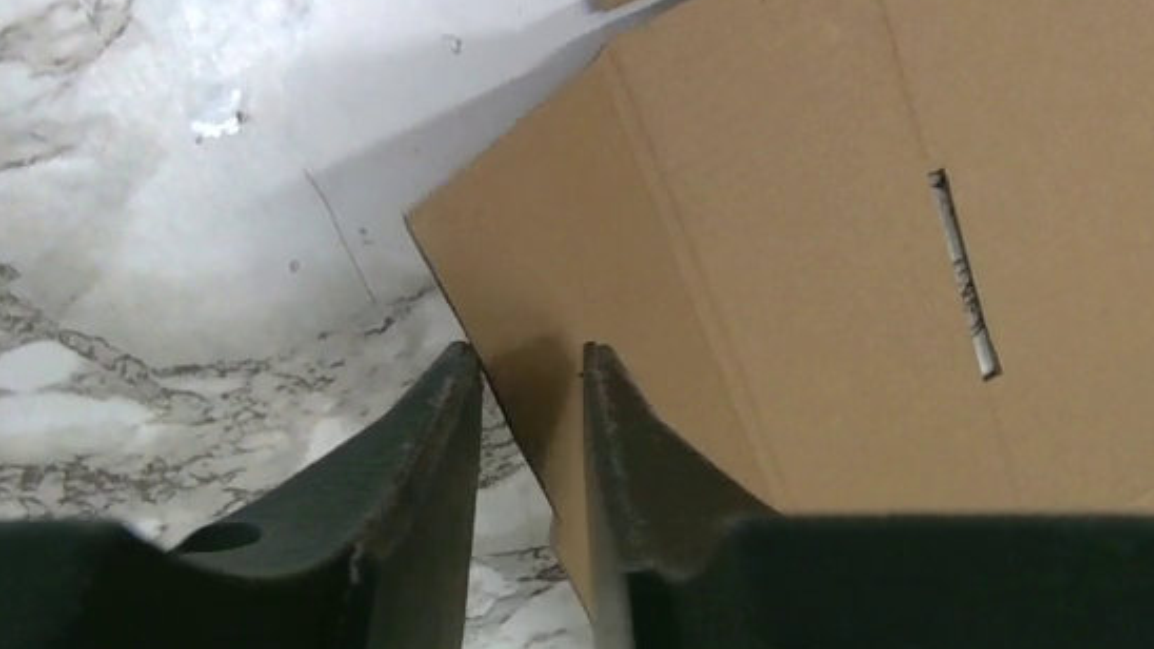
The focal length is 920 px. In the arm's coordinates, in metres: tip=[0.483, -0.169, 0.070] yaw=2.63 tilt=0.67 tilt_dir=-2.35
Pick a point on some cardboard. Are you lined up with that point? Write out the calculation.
Cardboard: pixel (1121, 20)
Spot straight below the gripper: (494, 287)
Gap right in the image ≈ 0.148 m
Gap up in the image ≈ 0.055 m
Image right, in the arm's axes = (cos(yaw), sin(yaw)) = (cos(2.63), sin(2.63)) = (-0.872, 0.490)
Image up, in the arm's axes = (-sin(yaw), cos(yaw)) = (-0.490, -0.872)
Move = gap right × image right + gap up × image up = 0.148 × (-0.872, 0.490) + 0.055 × (-0.490, -0.872) = (-0.156, 0.025) m
Target = tip + move = (0.483, -0.169) + (-0.156, 0.025) = (0.327, -0.144) m
Distance to move = √((-0.156)² + 0.025²) = 0.158 m
Lined up (within 0.02 m)? 0.158 ≥ 0.02, so no
